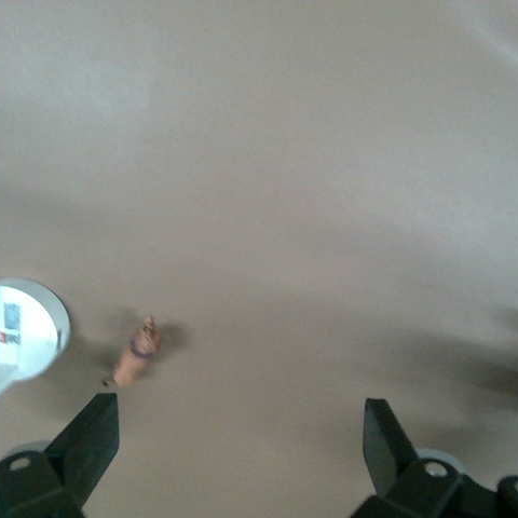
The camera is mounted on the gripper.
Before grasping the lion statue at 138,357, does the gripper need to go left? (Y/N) Y
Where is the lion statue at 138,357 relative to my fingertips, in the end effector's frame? left: 5.3 inches, down: 2.8 inches, forward: 11.9 inches
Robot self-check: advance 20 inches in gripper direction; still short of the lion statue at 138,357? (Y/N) N
